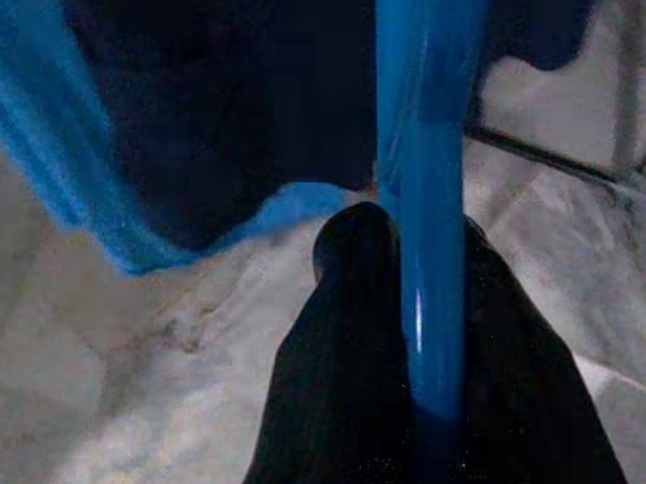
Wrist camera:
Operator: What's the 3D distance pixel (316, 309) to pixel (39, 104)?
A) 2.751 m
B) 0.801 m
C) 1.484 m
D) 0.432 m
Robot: D
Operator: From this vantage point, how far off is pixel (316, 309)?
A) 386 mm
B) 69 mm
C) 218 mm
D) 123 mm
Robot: B
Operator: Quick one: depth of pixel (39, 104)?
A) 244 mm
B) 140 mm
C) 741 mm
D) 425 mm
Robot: D
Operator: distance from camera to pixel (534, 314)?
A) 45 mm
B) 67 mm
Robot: B
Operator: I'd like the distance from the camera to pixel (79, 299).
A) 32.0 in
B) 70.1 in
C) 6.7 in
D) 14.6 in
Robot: A
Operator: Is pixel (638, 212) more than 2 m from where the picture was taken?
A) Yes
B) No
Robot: B
